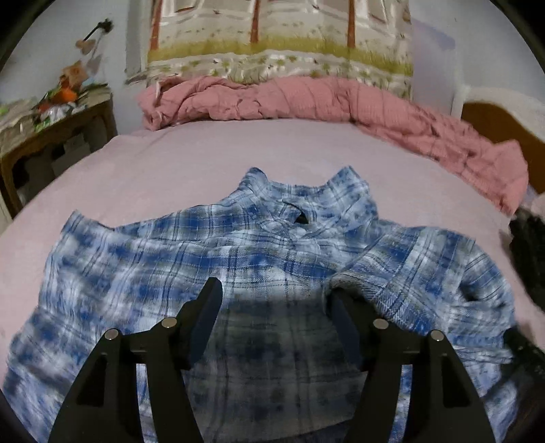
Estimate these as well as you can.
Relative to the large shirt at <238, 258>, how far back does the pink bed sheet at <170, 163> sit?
It's 8.6 inches farther away.

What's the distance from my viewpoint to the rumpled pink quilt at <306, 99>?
It's 28.1 inches away.

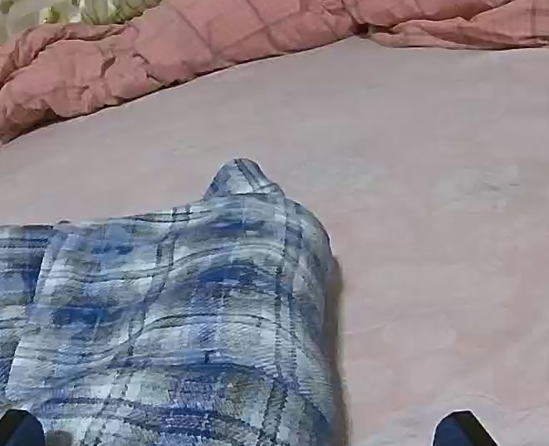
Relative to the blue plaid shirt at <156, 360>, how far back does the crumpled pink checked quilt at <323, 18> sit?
It's 29.7 inches farther away.

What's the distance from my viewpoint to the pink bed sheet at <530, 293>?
It's 8.4 inches away.

